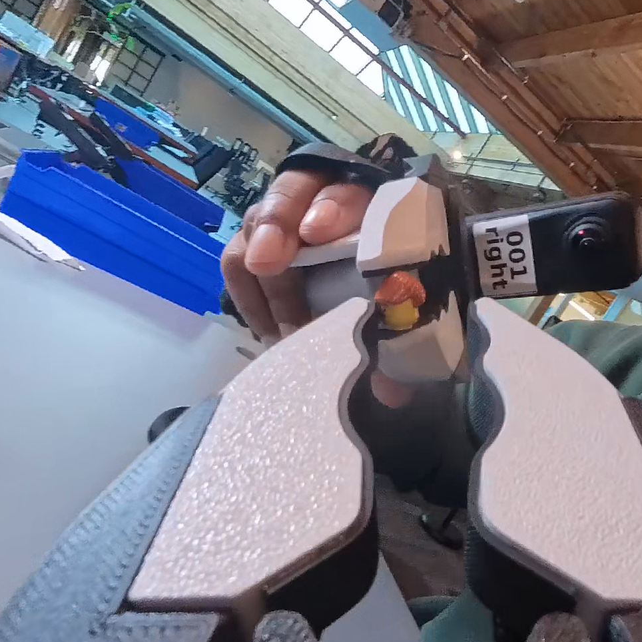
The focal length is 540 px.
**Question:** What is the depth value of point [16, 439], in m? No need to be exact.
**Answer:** roughly 0.34m

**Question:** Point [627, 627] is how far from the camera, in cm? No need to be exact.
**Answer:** roughly 5cm

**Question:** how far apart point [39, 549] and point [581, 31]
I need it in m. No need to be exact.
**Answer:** roughly 5.02m

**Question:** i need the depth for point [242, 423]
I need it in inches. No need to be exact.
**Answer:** roughly 4in

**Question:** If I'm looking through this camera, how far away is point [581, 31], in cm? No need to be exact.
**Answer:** roughly 406cm

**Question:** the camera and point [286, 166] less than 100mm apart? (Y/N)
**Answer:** N

